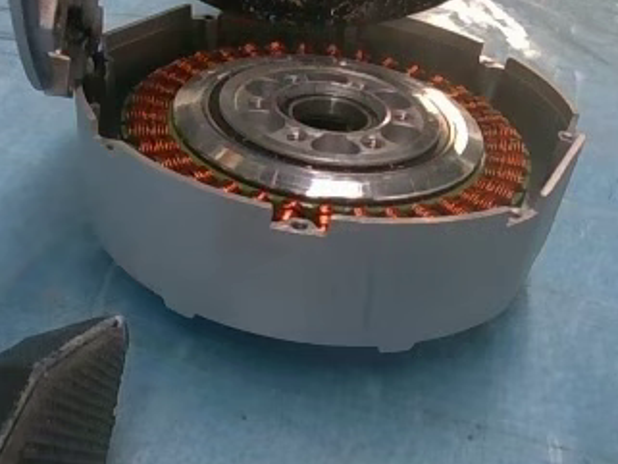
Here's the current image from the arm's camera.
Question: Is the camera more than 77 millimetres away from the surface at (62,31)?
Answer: yes

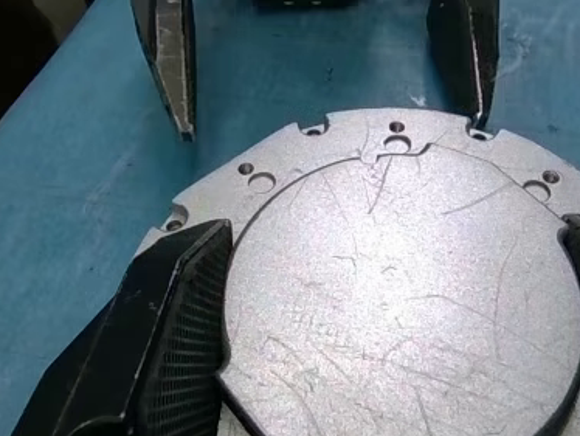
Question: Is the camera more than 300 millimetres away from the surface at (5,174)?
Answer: no

